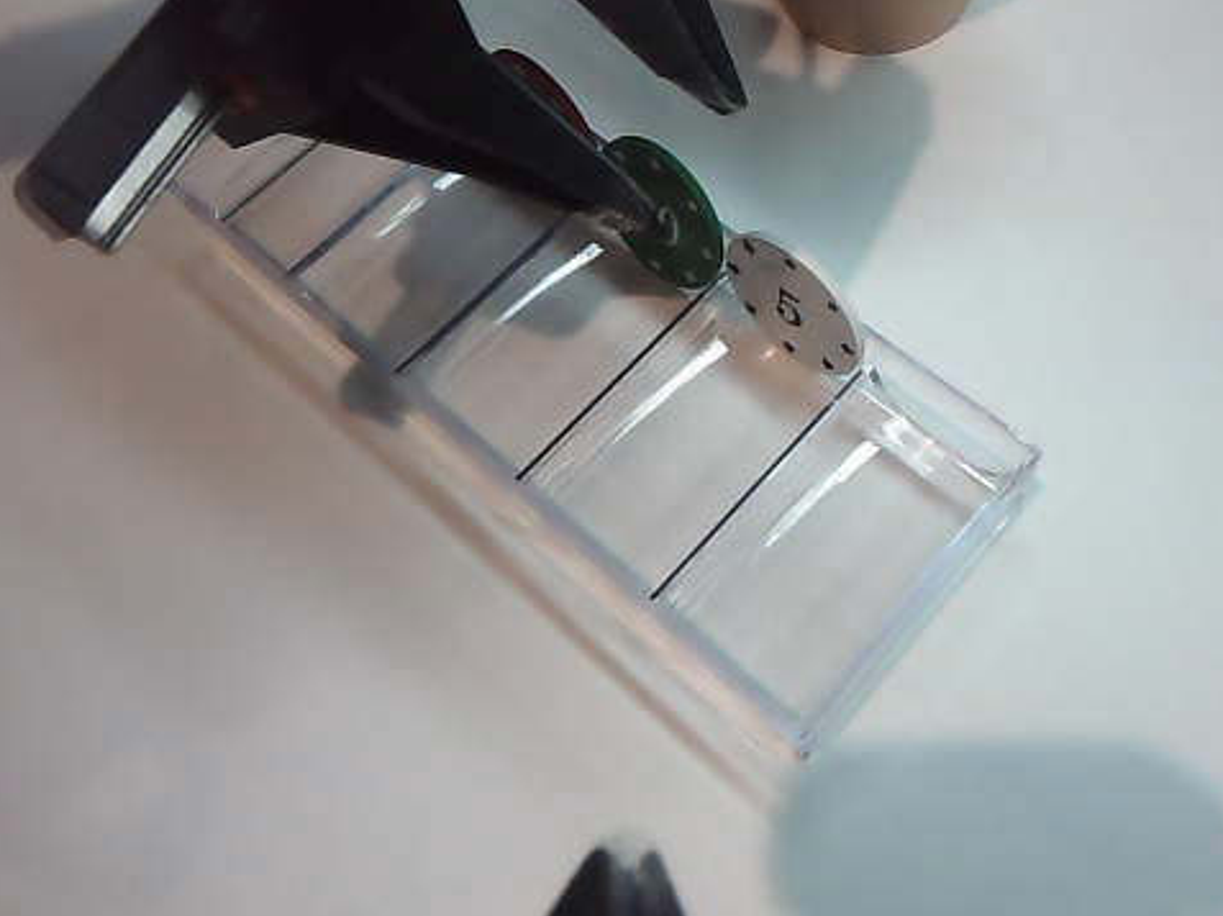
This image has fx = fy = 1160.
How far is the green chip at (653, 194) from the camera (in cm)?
26.4
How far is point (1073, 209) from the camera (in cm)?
28.0
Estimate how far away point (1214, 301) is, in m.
0.266
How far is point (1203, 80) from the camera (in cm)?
29.2
